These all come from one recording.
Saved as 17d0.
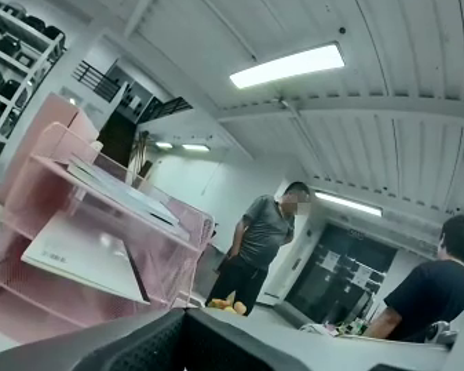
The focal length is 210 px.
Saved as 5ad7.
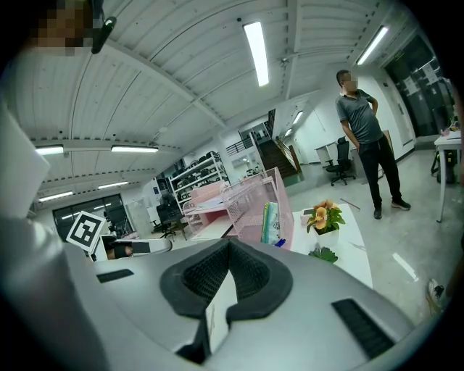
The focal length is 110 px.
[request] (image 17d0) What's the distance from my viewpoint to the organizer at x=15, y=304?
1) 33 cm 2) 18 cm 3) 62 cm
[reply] 2) 18 cm
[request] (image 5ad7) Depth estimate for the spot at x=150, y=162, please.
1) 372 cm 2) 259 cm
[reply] 1) 372 cm
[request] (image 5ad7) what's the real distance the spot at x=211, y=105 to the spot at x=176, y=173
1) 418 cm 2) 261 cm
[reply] 2) 261 cm
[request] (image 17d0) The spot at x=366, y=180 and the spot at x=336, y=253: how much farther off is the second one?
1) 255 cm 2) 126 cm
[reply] 2) 126 cm
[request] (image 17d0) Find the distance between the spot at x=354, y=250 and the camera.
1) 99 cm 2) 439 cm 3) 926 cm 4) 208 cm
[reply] 2) 439 cm
